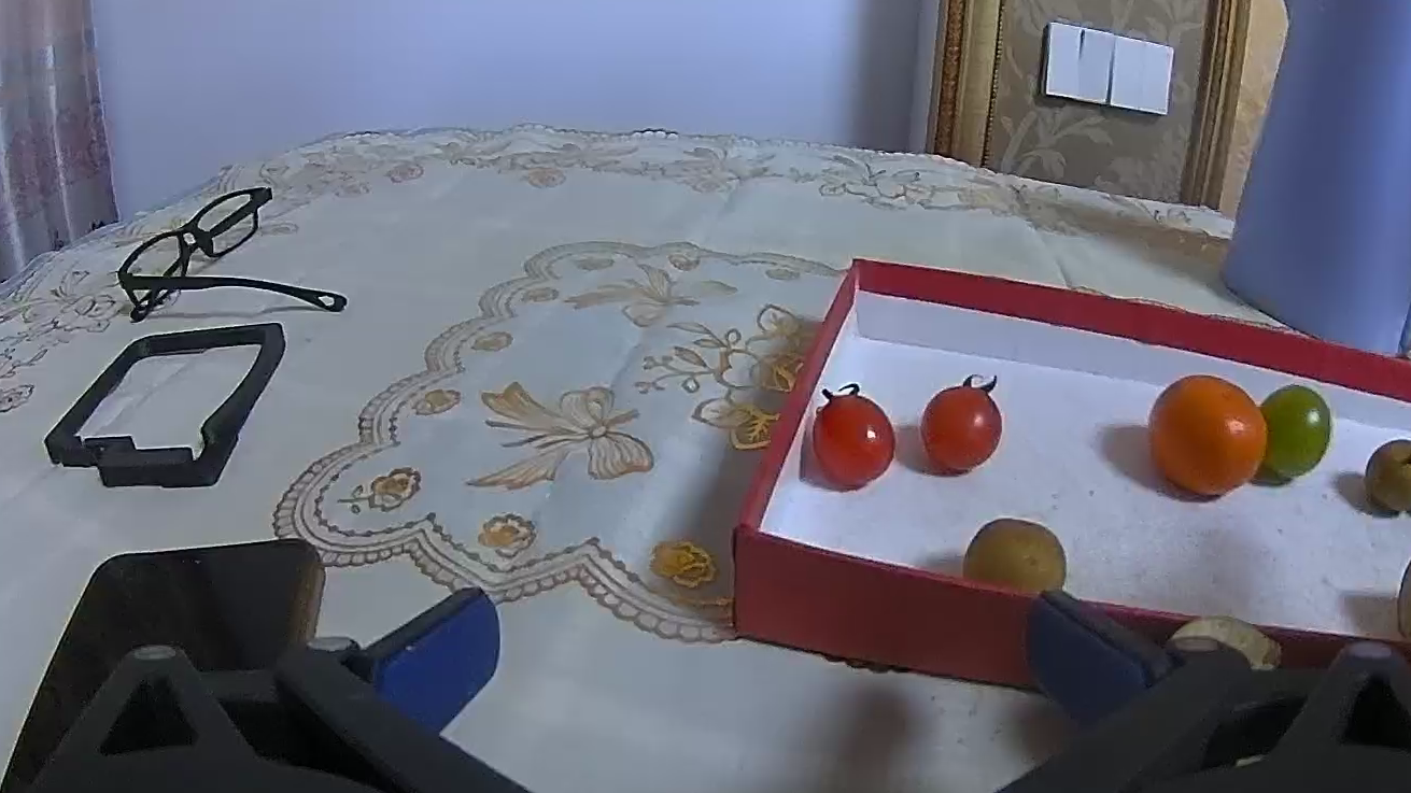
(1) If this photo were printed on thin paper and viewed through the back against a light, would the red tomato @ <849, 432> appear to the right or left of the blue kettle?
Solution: right
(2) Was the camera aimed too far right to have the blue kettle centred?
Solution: no
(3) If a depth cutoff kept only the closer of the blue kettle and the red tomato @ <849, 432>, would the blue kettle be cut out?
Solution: yes
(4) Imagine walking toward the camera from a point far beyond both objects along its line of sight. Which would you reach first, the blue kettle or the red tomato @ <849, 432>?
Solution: the blue kettle
